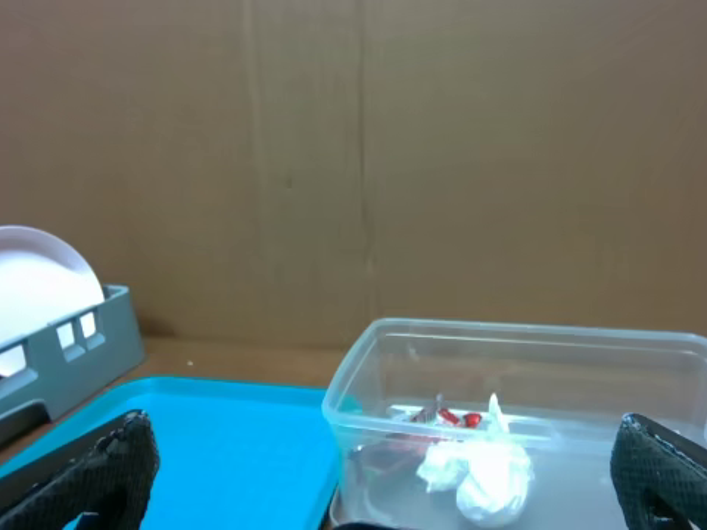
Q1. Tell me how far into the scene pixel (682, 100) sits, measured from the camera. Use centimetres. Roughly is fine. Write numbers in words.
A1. Forty-nine centimetres.

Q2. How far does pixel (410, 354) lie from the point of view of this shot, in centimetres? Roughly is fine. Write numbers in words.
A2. Forty-nine centimetres.

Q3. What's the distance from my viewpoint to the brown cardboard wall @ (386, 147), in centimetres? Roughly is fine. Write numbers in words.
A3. Fifty-nine centimetres.

